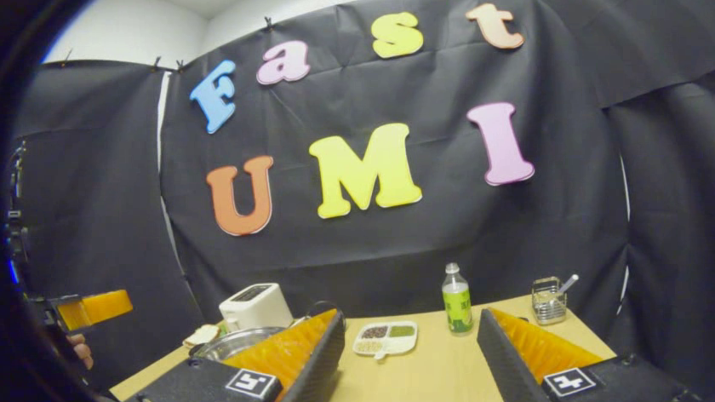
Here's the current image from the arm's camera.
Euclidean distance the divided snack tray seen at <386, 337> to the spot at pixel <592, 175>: 0.892 m.
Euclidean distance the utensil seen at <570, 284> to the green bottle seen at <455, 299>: 0.274 m.
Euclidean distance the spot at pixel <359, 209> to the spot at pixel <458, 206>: 0.329 m.
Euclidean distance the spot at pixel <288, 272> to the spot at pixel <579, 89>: 1.342 m.
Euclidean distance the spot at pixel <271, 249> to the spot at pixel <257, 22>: 1.340 m.
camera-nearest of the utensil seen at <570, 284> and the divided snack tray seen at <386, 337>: The utensil.
